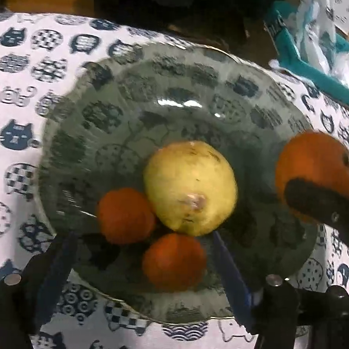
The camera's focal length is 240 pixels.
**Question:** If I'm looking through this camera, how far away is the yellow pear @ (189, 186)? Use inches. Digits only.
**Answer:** 5.9

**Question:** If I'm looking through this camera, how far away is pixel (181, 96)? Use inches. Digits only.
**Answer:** 10.2

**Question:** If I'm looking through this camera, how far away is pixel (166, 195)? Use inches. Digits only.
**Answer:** 5.9

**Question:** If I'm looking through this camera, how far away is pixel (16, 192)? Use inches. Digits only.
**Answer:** 7.2

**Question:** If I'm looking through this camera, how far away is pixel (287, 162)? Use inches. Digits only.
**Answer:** 5.4

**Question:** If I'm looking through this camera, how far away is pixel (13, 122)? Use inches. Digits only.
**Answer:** 8.0

